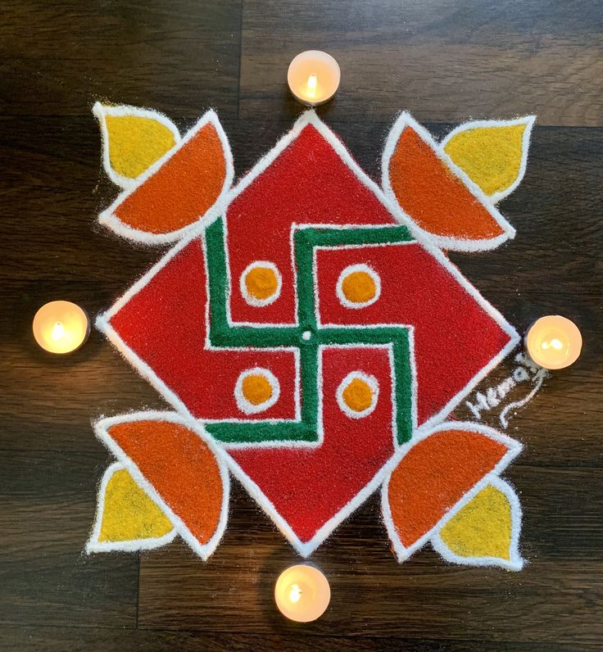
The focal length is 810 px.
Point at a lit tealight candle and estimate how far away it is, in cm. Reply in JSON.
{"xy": [302, 593], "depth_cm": 53.4}
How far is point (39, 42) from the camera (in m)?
0.571
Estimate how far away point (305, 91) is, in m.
0.559
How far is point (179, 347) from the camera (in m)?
0.556
